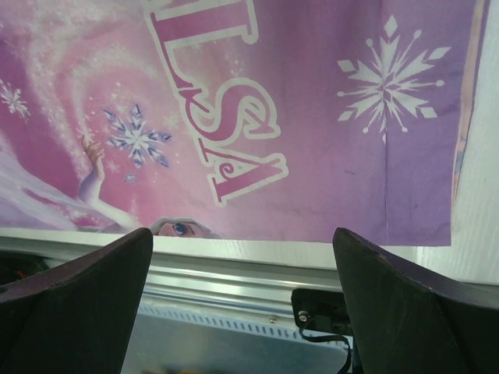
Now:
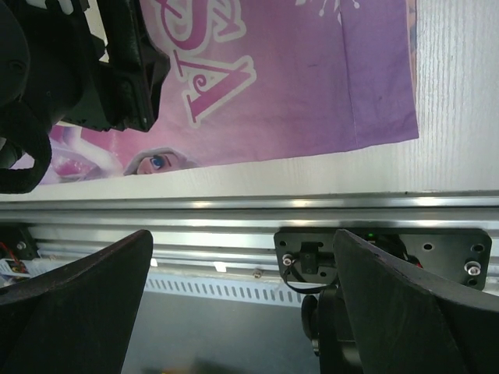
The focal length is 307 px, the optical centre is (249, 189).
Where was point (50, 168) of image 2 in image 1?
[66, 218]
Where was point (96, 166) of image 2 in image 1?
[115, 222]
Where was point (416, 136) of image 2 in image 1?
[448, 244]
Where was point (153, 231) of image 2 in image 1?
[174, 277]
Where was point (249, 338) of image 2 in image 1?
[264, 359]
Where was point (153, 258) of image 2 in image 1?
[174, 297]
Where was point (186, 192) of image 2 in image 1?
[209, 253]
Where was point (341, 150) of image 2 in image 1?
hidden
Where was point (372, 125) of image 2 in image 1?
[404, 228]
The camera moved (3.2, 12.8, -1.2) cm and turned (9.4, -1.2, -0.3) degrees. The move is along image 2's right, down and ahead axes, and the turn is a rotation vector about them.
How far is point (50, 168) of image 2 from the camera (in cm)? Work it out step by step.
Same point in image 1: (66, 218)
Lens distortion: small
With the camera's turn undone = (66, 218) rotated by (-9.4, 1.2, 0.3) degrees = (69, 268)
Shift in y = 268 − 168 = 100 px
Pixels from centre = 268 − 189 = 79 px
Depth = (focal length × move down − pixels from centre × move ahead) ÷ shift = (307 × 12.8 − 79 × (-1.2)) ÷ 100 = (3929.6 − (-94.8)) ÷ 100 = 4024.4 ÷ 100 = 40.2 cm
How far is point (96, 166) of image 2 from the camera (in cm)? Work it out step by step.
Same point in image 1: (115, 222)
Lens distortion: small
With the camera's turn undone = (115, 222) rotated by (-9.4, 1.2, 0.3) degrees = (118, 273)
Shift in y = 273 − 166 = 107 px
Pixels from centre = 273 − 189 = 84 px
Depth = (focal length × move down − pixels from centre × move ahead) ÷ shift = (307 × 12.8 − 84 × (-1.2)) ÷ 107 = (3929.6 − (-100.8)) ÷ 107 = 4030.4 ÷ 107 = 37.7 cm
